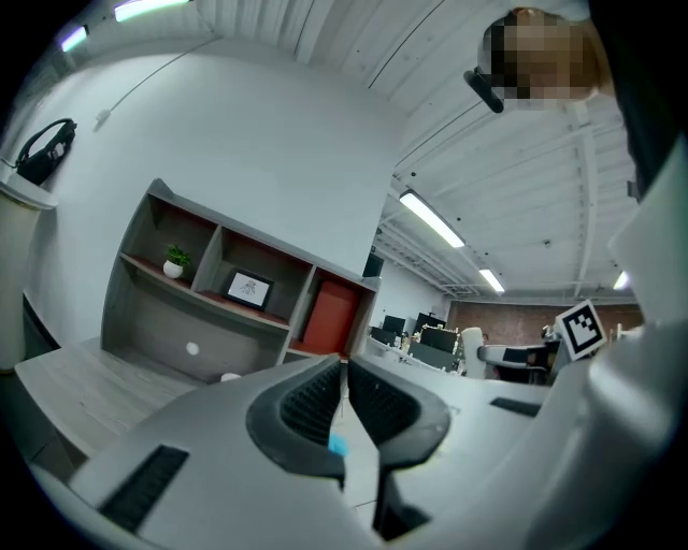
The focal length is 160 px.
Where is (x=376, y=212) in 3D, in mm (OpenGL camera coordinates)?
(174, 331, -804)

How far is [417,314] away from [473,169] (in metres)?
3.935

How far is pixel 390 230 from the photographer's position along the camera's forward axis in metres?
2.796

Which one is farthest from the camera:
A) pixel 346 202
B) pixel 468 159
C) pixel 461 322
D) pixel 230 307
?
pixel 461 322

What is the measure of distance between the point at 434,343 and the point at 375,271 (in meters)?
2.286

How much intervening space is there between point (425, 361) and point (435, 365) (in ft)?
0.665

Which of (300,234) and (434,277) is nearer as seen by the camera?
(300,234)

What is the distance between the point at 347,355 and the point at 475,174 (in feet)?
7.155

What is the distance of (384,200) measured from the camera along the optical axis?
2.740ft

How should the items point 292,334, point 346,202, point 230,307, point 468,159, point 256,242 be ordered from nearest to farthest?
point 230,307 → point 256,242 → point 292,334 → point 346,202 → point 468,159

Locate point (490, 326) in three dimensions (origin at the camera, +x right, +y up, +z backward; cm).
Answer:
(392.8, -135.9, -333.1)

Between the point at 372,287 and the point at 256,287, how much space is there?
0.424 m

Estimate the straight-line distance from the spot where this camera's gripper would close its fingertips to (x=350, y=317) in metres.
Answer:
0.561

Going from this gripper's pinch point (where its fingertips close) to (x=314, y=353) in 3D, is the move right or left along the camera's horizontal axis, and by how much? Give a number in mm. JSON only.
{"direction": "left", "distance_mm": 103}

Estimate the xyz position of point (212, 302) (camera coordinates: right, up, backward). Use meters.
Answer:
(-0.370, -0.077, -0.381)

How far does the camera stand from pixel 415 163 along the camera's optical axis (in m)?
1.571

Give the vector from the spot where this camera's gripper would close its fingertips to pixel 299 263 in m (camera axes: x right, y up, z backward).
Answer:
(-0.160, 0.093, -0.438)

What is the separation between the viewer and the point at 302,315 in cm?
61.0

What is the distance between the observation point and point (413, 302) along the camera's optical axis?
4.367 metres

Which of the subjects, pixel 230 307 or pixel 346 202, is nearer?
pixel 230 307

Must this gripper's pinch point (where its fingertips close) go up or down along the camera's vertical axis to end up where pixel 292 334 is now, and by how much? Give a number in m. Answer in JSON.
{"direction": "down", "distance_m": 0.177}

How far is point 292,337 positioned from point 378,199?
79.5 centimetres

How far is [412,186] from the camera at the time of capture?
1910mm

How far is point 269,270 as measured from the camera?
22.49 inches

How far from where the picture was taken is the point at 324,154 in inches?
27.19

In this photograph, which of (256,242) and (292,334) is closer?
(256,242)

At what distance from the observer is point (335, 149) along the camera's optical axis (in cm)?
72.0
